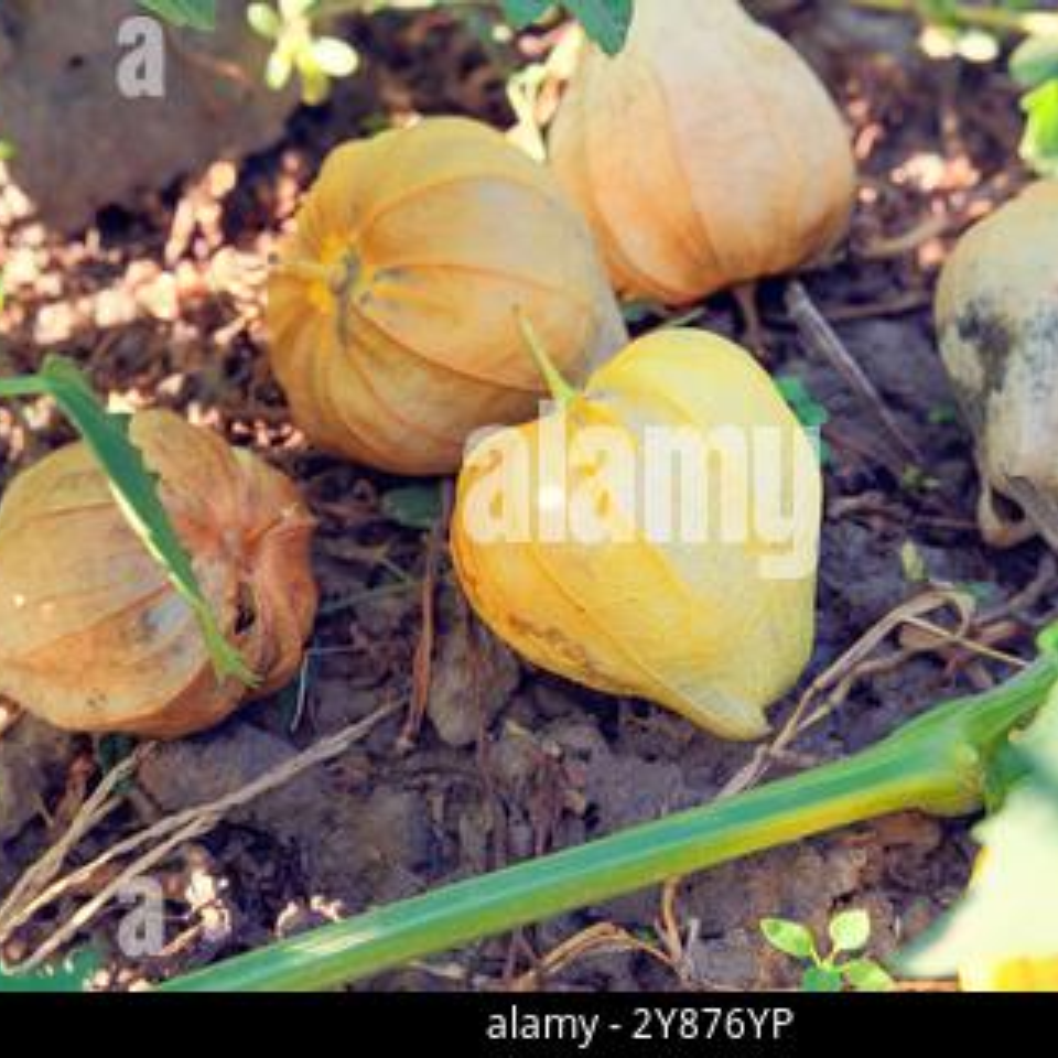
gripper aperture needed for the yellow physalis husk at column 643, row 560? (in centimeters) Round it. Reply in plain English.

Edge to edge, the yellow physalis husk at column 643, row 560 spans 4 cm.

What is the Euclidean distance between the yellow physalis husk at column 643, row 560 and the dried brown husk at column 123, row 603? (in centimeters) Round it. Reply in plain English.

The segment joining the yellow physalis husk at column 643, row 560 and the dried brown husk at column 123, row 603 has a length of 5 cm.

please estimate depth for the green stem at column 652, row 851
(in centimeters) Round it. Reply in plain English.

From the viewpoint of this photo, the green stem at column 652, row 851 is 32 cm away.

